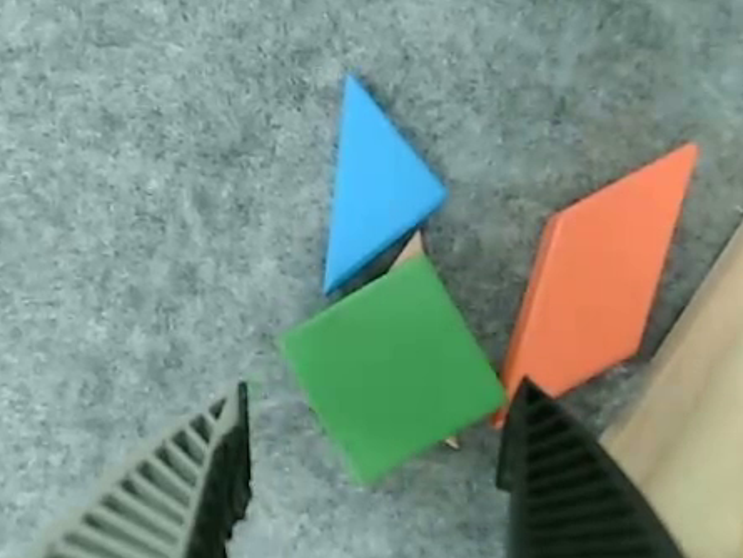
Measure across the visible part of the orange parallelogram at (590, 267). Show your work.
Physical size ~ 2.4 cm
Opposite edges: (538, 250), (657, 289)
Apparent size = sqrt((657 - 538)**2 + (289 - 250)**2) = 125 px
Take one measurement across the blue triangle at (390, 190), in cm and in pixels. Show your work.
Physical size ~ 2.2 cm
Opposite edges: (334, 184), (445, 197)
Apparent size = sqrt((445 - 334)**2 + (197 - 184)**2) = 112 px
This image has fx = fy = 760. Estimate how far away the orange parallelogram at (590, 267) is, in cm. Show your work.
Depth = focal length * physical size / apparent size = 760 * 2.4 / 125 = 14.6 cm
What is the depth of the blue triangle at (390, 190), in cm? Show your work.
Depth = focal length * physical size / apparent size = 760 * 2.2 / 112 = 14.9 cm
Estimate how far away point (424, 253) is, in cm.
15.4
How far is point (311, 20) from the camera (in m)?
0.153
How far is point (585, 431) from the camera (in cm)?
11.9
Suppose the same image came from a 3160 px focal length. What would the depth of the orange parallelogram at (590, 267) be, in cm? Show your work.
Depth = focal length * physical size / apparent size = 3160 * 2.4 / 125 = 60.7 cm
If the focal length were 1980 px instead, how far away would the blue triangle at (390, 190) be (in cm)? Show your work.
Depth = focal length * physical size / apparent size = 1980 * 2.2 / 112 = 38.9 cm
